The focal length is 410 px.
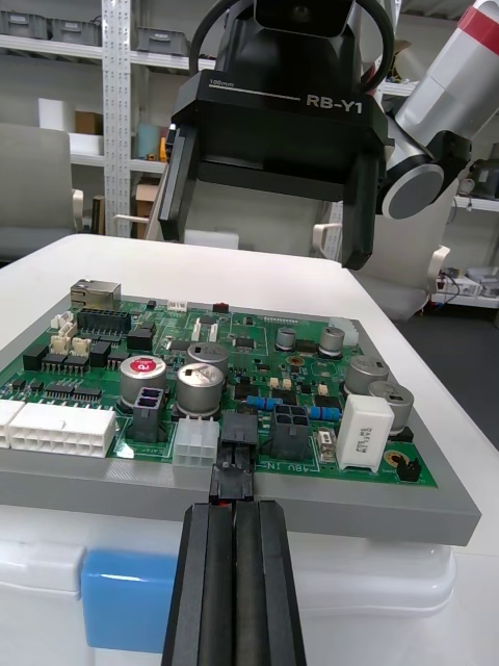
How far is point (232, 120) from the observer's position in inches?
8.61

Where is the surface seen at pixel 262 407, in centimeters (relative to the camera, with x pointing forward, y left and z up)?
(16.6, -0.7, -3.1)

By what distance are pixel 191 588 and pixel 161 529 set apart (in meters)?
0.078

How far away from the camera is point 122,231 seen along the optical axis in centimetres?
270.7

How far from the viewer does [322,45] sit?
8.61 inches

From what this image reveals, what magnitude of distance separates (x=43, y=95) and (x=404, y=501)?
11.330ft

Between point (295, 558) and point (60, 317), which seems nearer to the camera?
point (295, 558)

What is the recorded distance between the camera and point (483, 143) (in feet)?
9.658

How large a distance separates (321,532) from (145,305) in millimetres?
174

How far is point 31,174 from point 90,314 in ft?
7.580

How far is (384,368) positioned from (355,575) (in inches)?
3.27

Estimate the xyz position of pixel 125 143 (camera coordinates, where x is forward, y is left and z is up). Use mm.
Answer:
(2572, 766, 1195)

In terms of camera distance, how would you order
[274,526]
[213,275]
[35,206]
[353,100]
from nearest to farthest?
[274,526], [353,100], [213,275], [35,206]

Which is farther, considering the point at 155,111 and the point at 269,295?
the point at 155,111

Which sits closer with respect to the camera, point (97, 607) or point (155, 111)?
point (97, 607)

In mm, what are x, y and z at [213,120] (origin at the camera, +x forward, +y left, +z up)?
(217, 17, 113)

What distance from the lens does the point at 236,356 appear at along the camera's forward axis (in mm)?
210

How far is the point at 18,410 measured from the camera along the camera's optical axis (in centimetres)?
13.6

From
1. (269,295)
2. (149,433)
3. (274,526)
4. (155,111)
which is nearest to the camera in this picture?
(274,526)

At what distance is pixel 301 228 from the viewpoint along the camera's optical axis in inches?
119.37

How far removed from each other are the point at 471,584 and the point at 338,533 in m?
0.216

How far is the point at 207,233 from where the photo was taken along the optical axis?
282.5cm

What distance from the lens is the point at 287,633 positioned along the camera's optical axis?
0.073 meters
